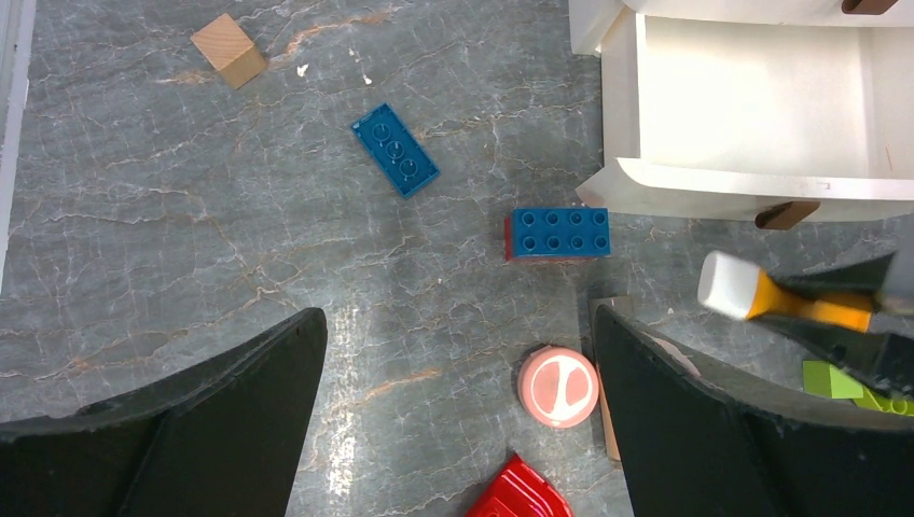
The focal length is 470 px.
**Question:** Which side of the pink disc, left or right in the image, would need padding to protect it from a sideways knock against the white cap near (x=728, y=284)?
**Answer:** Right

**Question:** Which edge of the image, left or right, should be trimmed inward to remove the wooden cube near (x=226, y=47) while keeping the pink disc?
**Answer:** Left

**Question:** Which way should the white cap near (x=728, y=284) be pushed to move it toward the middle of the photo, left or right?
**Answer:** Left

**Question:** Would shoving the wooden cube near (x=226, y=47) rightward bring it closer to the middle of the picture?
**Answer:** Yes

**Question:** Sweeping a ruler's edge bottom-to-top across the picture, which object does it meet first, the pink disc or the white cap near (x=728, y=284)?
**Answer:** The pink disc

